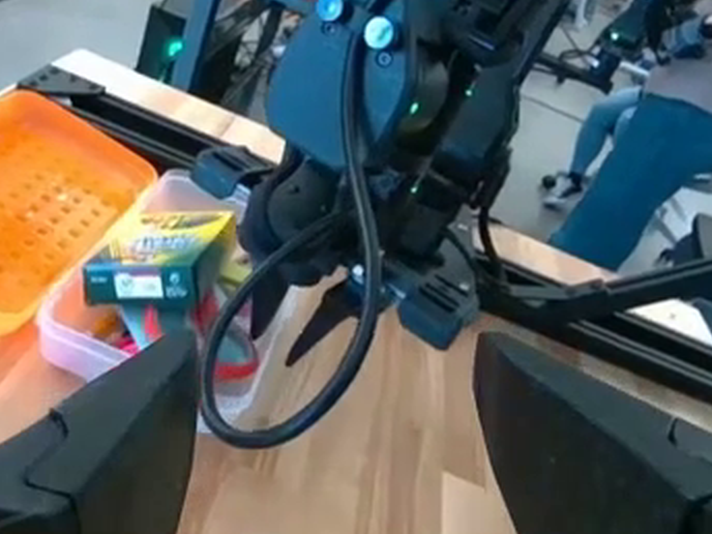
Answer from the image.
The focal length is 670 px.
Give me the depth of the person at (x=700, y=98).
Options: 34.5 cm | 165.6 cm | 75.6 cm | 362.6 cm
-> 165.6 cm
Find which of point (x=81, y=462) and point (x=40, y=133) lies farther from the camera.
Options: point (x=40, y=133) | point (x=81, y=462)
-> point (x=40, y=133)
How much extra depth does point (x=137, y=36) have over point (x=621, y=470)?
Options: 293.6 cm | 196.1 cm
-> 293.6 cm
Give the depth of point (x=166, y=499) relative to the camera.
Options: 5.3 cm | 8.4 cm
-> 8.4 cm
What's the range from the camera to point (x=661, y=472)?
Options: 3.1 cm | 4.6 cm | 6.7 cm
-> 6.7 cm
